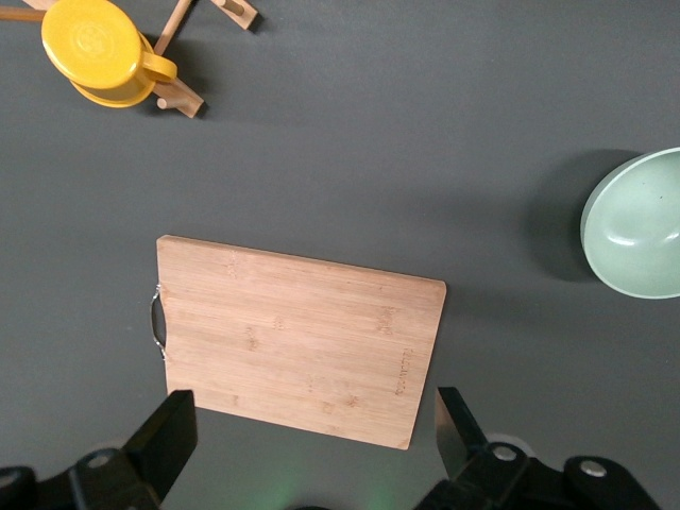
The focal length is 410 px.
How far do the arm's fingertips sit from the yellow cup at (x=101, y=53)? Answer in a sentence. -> Distance from the claw tips to the yellow cup at (x=101, y=53) is estimated at 12.6 inches.
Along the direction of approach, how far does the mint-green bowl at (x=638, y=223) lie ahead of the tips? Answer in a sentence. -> For the fingertips to be even with the mint-green bowl at (x=638, y=223), the arm must advance 9.2 inches.
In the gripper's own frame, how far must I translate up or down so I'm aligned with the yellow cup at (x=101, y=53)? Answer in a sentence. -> The up/down move of the end effector in its own frame that lines it up with the yellow cup at (x=101, y=53) is 8.1 inches up.
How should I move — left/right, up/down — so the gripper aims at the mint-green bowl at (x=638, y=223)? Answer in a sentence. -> Pointing the fingers straight at the mint-green bowl at (x=638, y=223) calls for a shift of 11.5 inches right and 3.0 inches up.
